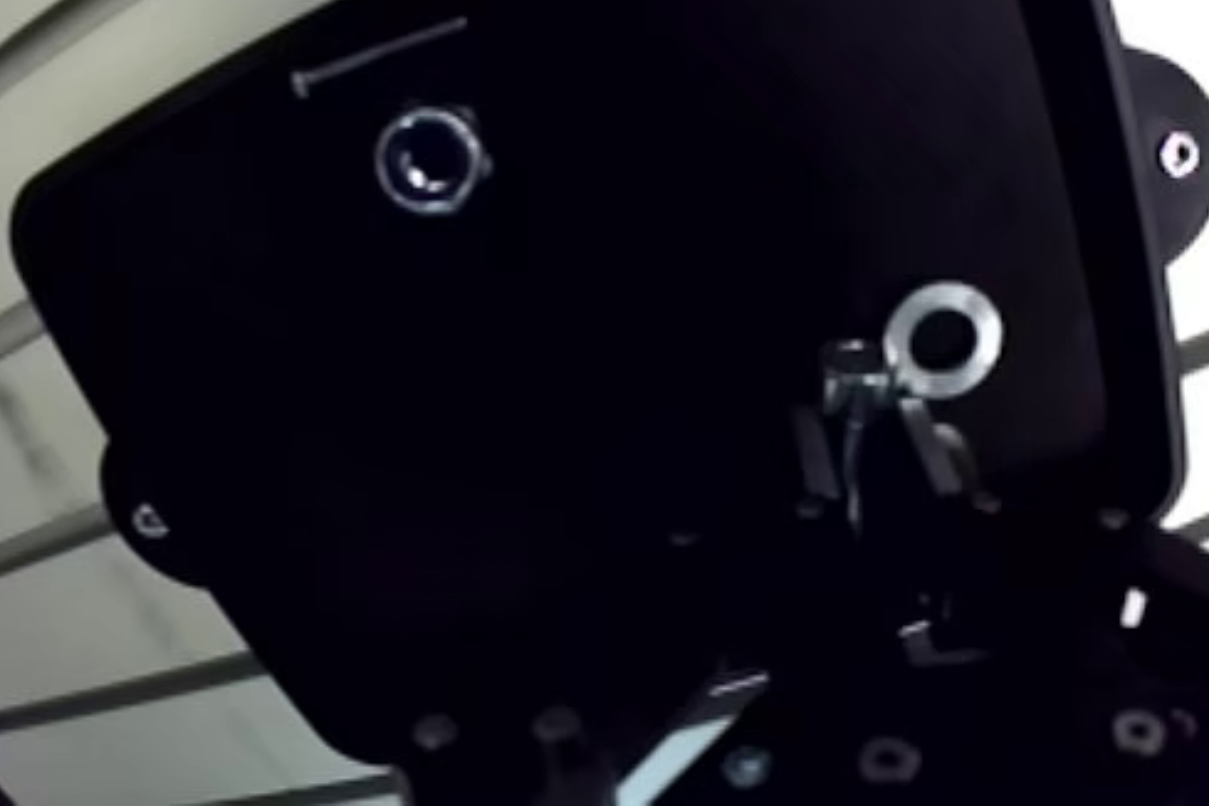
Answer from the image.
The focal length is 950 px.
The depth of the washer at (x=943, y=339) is 6.8 inches.
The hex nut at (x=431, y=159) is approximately 0.8 inches in width.
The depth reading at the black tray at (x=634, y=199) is 6.2 inches.
